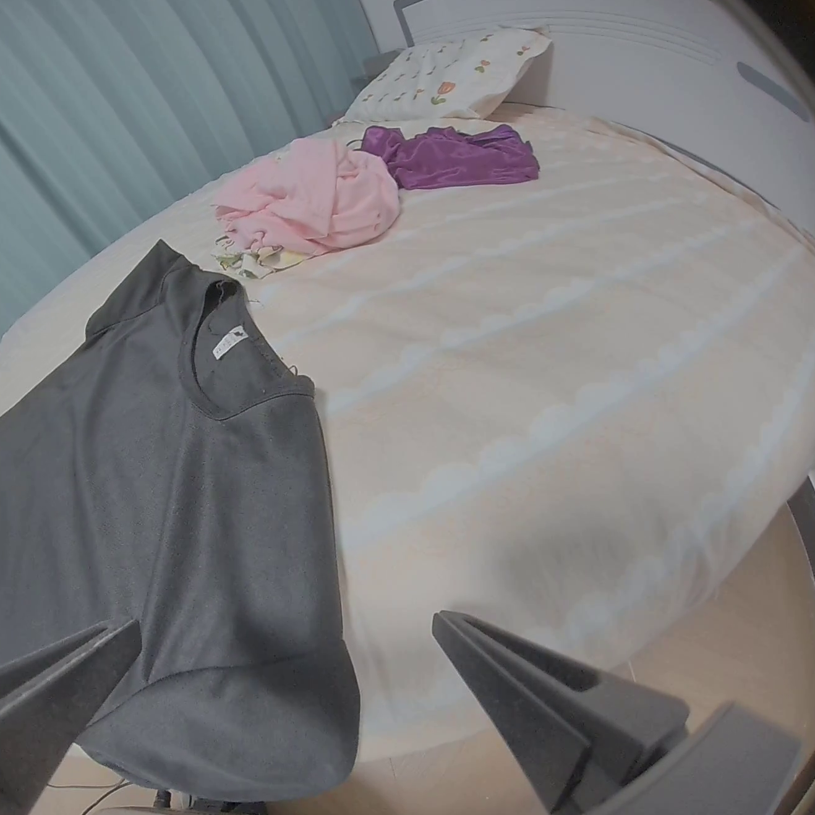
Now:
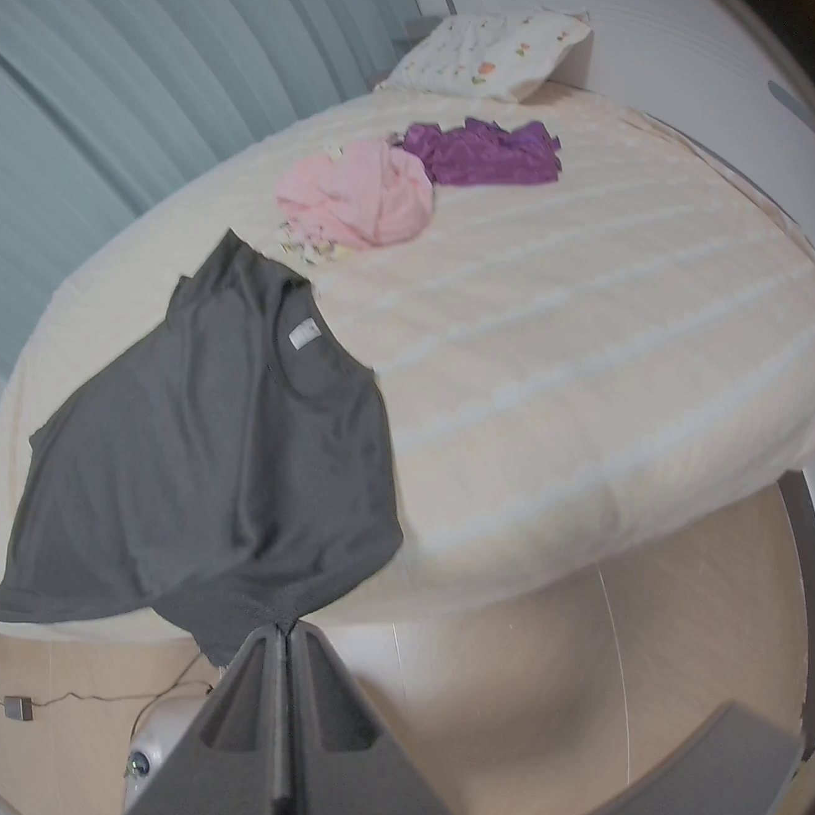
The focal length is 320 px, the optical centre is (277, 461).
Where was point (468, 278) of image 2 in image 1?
[454, 274]
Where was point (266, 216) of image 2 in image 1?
[208, 236]
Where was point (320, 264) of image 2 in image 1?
[262, 275]
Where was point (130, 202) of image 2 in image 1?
[89, 247]
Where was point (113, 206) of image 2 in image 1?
[73, 251]
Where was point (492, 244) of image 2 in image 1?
[477, 238]
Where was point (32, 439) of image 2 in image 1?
out of view
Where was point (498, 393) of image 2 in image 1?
[531, 420]
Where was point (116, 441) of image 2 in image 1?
[13, 504]
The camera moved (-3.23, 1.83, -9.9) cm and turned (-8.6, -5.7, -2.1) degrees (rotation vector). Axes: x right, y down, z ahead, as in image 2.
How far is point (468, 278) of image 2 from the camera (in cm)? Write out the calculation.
Match in image 1: (454, 274)
Lens distortion: too large to triangulate
Depth ≈ 26.3 cm
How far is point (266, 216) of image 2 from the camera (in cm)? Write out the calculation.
Match in image 1: (208, 236)
Lens distortion: too large to triangulate
Depth ≈ 50.2 cm
